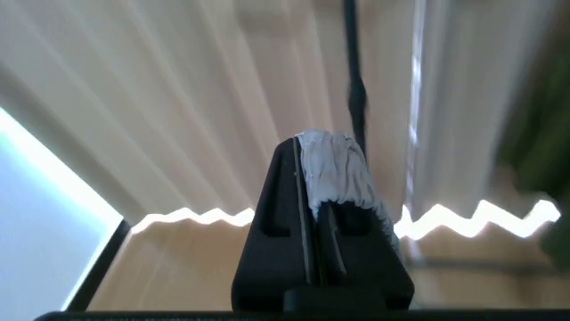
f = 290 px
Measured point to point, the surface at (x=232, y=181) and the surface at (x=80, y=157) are 63.9 cm apart.
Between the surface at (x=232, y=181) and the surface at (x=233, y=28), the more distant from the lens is the surface at (x=232, y=181).
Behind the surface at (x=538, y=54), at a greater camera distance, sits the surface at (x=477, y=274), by 35.1 cm.
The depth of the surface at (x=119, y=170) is 123.8 cm.
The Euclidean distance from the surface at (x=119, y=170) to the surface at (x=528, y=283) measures 158.0 cm.
